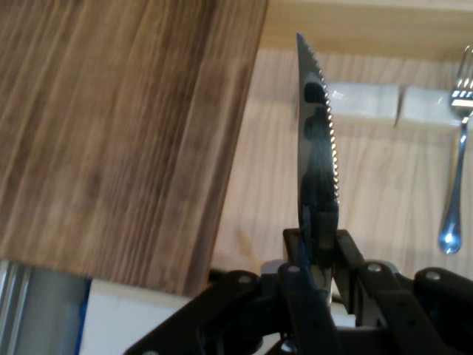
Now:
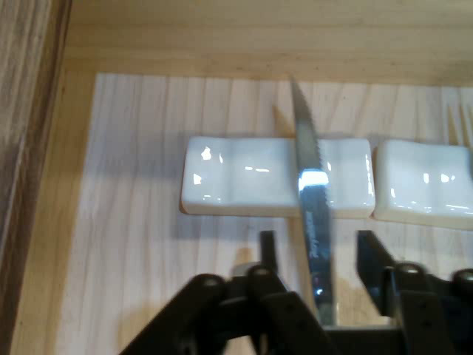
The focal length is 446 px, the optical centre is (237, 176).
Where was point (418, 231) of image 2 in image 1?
[420, 133]
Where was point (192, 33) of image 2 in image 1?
[312, 28]
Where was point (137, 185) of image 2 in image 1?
[274, 104]
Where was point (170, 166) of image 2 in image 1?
[292, 96]
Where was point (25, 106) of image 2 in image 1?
[251, 51]
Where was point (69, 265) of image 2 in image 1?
[239, 139]
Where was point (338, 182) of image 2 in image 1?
[379, 105]
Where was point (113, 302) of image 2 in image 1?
[260, 157]
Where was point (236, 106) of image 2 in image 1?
[329, 67]
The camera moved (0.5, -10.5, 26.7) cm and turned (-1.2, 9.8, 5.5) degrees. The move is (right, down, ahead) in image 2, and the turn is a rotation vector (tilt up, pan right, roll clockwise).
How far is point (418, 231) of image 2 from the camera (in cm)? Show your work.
Same point in image 1: (420, 133)
Lens distortion: small
Without the rotation = (420, 133) rotated by (1.2, -9.8, -5.5) degrees = (331, 113)
Shift in y = 113 − 231 = -118 px
Pixels from centre = 113 − 176 = -63 px
Depth = (focal length × move down − pixels from centre × move ahead) ÷ shift = (446 × (-10.5) − (-63) × 26.7) ÷ (-118) = (-4683 − (-1682.1)) ÷ (-118) = -3000.9 ÷ (-118) = 25.4 cm
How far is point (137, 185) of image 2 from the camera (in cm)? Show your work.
Same point in image 1: (274, 104)
Lens distortion: small
Without the rotation = (274, 104) rotated by (1.2, -9.8, -5.5) degrees = (190, 95)
Shift in y = 95 − 185 = -90 px
Pixels from centre = 95 − 176 = -81 px
Depth = (focal length × move down − pixels from centre × move ahead) ÷ shift = (446 × (-10.5) − (-81) × 26.7) ÷ (-90) = (-4683 − (-2162.7)) ÷ (-90) = -2520.3 ÷ (-90) = 28.0 cm
